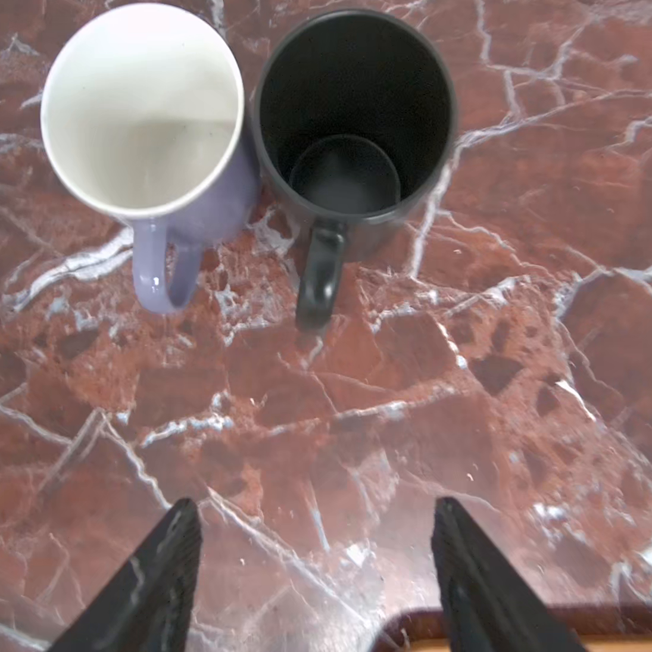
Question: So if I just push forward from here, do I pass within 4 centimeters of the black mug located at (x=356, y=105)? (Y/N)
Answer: N.

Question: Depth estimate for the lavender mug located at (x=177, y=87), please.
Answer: About 21.2 centimeters from the camera.

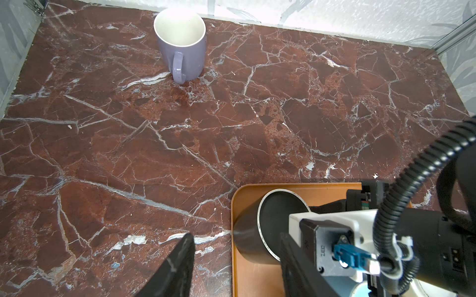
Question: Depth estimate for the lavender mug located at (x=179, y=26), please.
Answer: About 32.2 centimeters from the camera.

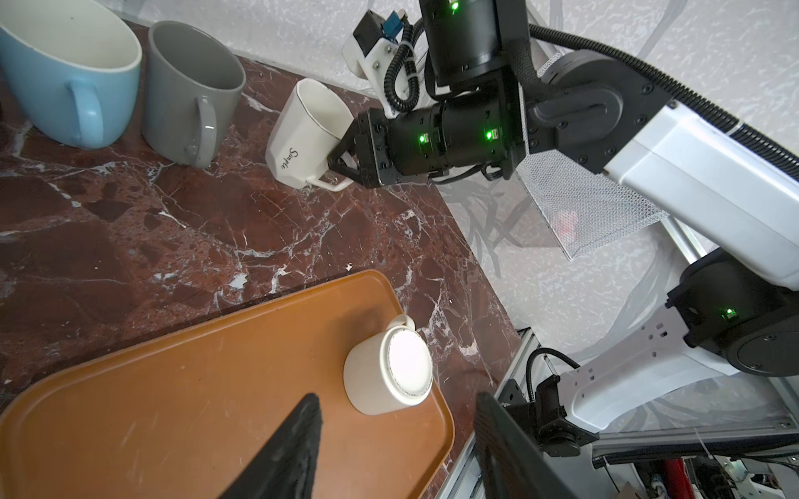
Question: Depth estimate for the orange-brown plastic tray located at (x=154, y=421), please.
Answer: About 22.6 centimeters from the camera.

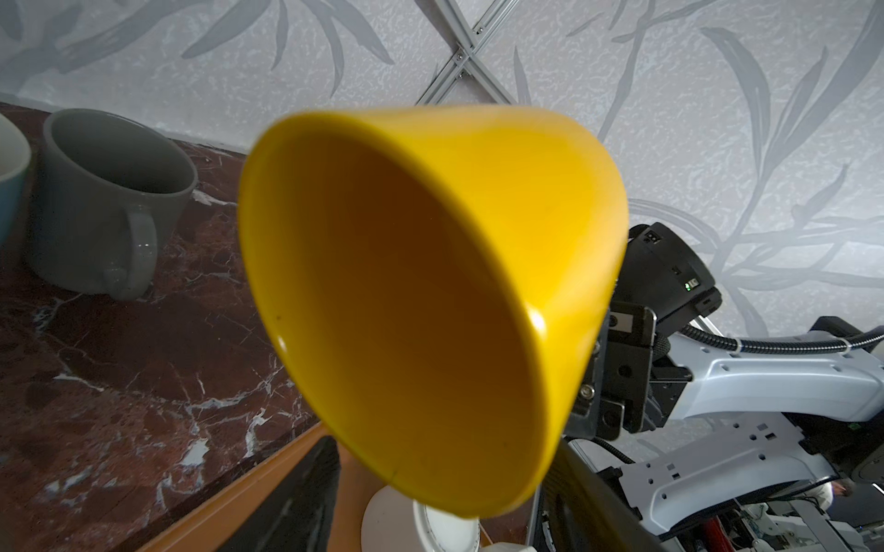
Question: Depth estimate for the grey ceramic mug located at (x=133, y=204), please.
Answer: About 21.5 centimeters from the camera.

